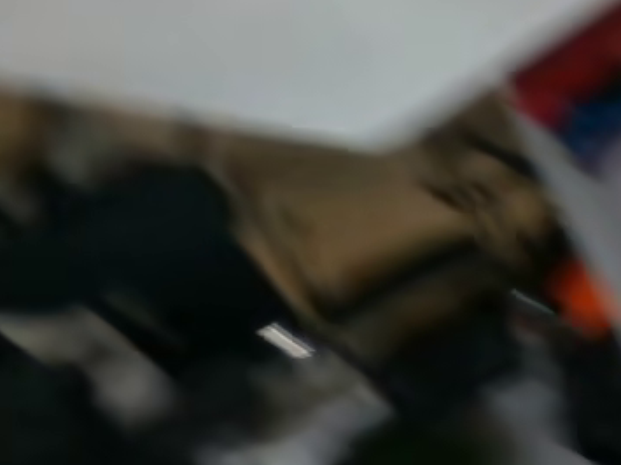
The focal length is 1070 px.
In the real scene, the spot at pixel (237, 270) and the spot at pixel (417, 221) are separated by 132 centimeters, point to point.
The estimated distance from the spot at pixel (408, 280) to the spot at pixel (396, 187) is 27 centimeters.
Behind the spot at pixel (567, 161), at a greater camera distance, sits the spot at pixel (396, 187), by 126 centimeters.
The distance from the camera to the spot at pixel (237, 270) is 191 centimeters.
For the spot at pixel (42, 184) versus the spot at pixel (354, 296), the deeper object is the spot at pixel (354, 296).
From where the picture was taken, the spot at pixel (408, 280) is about 311 centimeters away.
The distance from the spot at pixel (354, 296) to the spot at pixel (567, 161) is 130 centimeters.
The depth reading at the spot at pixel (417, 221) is 315 centimeters.
